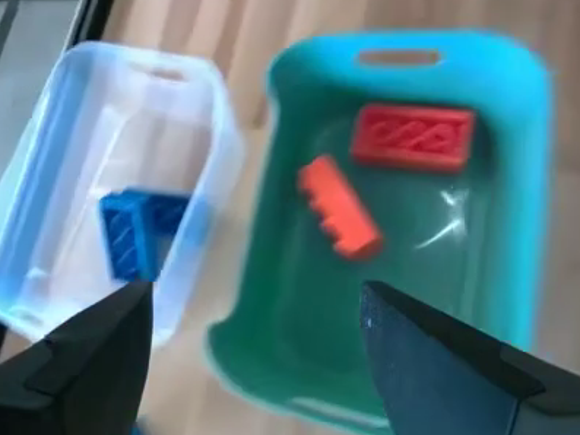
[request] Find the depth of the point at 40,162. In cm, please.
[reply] About 33.0 cm from the camera.
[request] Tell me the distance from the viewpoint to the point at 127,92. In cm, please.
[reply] About 36.7 cm.
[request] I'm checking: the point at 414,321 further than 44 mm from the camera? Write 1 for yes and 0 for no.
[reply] 1
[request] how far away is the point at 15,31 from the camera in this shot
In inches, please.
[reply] I'd estimate 67.2 in.
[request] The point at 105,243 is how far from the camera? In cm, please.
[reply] Maybe 31.3 cm.
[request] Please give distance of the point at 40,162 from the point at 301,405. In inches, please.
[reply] Roughly 9.9 in.
